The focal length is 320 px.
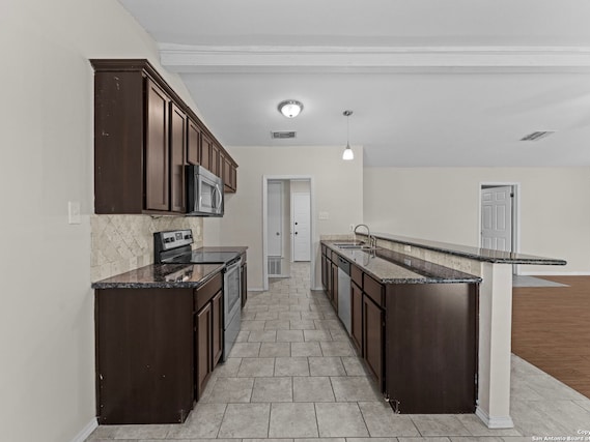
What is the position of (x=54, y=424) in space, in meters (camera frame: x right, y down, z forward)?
(-1.22, 1.03, 1.58)

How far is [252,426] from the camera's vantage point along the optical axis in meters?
1.89

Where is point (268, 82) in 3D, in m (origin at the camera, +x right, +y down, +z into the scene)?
(-0.31, -1.60, 3.64)

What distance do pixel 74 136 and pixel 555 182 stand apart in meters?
8.36

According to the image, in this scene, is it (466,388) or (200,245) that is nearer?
(466,388)

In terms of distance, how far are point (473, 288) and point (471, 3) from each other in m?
2.08

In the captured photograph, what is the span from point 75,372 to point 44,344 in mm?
315

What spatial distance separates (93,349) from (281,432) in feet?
3.99

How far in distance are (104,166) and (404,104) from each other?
3663 millimetres

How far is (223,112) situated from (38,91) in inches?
114

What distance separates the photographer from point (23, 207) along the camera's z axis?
140cm

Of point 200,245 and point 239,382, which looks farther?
point 200,245

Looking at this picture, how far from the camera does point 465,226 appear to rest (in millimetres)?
6768

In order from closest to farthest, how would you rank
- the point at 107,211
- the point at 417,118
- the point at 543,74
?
the point at 107,211, the point at 543,74, the point at 417,118

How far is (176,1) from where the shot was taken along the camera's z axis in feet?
7.61

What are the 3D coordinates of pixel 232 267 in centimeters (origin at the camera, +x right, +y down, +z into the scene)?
(-61, 45, 305)

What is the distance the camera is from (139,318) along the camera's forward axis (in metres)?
1.90

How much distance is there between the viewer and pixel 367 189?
6.81m

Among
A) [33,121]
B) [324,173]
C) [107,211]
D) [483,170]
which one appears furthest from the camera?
[483,170]

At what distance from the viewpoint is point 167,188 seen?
2.25 m

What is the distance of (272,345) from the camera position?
3084 mm

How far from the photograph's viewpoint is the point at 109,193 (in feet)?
6.20

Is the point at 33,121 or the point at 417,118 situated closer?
the point at 33,121
